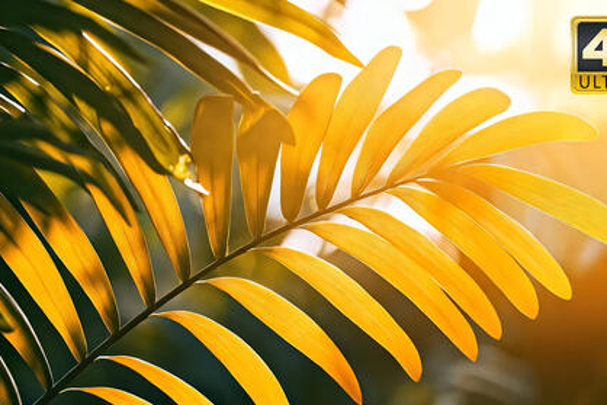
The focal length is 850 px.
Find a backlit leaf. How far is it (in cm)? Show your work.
Pixel: (402, 279)
Opposite edges: (317, 222), (477, 347)
Apparent size = √((477 - 317)² + (347 - 222)²) = 203 px
Physical size ≈ 11.4 cm
Distance = focal length × physical size / apparent size = 850 × 11.4 / 203 = 47.7 cm
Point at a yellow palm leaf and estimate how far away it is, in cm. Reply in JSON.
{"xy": [34, 269], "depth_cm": 45.0}
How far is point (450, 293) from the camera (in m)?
0.480
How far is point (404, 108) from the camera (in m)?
0.466
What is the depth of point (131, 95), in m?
0.412
